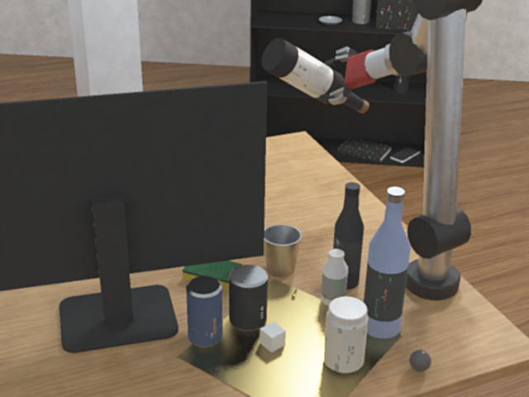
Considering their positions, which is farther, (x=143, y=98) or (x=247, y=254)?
(x=247, y=254)

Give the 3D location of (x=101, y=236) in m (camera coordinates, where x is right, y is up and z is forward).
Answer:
(-0.293, -0.068, 1.408)

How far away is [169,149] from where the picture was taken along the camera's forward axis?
1.39m

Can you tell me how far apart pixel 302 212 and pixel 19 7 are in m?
3.24

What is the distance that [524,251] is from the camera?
289.3 cm

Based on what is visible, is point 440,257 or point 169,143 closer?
point 169,143

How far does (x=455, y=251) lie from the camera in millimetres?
2890

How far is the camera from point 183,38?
453.0cm

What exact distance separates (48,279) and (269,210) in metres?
0.64

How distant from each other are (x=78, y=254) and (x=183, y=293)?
265 mm

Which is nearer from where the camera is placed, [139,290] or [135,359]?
[135,359]

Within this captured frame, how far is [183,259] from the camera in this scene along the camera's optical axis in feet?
4.95

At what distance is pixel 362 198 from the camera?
1979mm

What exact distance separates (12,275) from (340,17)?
7.494 ft

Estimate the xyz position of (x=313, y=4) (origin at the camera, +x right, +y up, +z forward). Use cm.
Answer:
(21.4, 84.3, 341.1)

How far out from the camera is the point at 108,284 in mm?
1462

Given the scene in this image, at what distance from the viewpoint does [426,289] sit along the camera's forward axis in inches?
62.94

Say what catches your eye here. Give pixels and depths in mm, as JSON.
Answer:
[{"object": "can", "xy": [204, 311], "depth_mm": 1423}]
